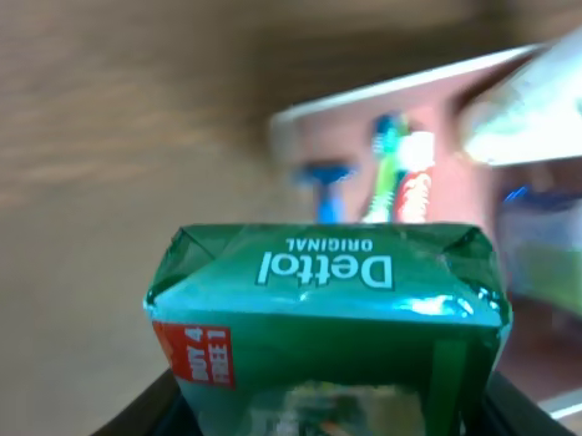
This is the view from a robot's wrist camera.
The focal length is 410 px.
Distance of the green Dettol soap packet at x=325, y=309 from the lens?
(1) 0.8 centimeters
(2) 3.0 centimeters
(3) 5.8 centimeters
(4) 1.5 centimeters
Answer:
(3)
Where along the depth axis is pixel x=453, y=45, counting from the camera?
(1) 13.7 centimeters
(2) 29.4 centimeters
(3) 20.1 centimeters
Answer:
(2)
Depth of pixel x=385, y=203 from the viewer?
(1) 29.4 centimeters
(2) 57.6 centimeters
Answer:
(1)
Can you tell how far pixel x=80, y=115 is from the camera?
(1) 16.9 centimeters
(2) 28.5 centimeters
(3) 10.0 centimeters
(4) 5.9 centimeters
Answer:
(2)
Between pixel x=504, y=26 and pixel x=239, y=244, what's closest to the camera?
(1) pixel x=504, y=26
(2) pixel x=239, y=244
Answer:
(2)
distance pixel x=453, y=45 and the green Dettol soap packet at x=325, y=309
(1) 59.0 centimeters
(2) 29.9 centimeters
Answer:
(2)
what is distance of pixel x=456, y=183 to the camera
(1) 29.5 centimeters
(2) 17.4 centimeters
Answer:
(1)
